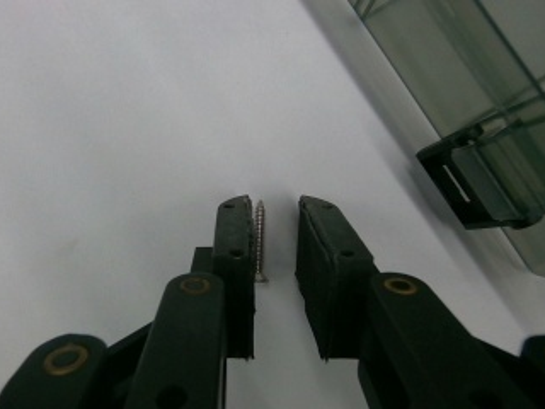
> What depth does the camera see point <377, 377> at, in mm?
~69 mm
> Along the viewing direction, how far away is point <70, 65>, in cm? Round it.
~11 cm
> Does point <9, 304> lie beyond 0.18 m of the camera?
no
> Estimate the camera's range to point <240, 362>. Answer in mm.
~111 mm
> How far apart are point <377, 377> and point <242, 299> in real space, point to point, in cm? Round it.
~3 cm
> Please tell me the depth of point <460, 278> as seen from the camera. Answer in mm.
~117 mm
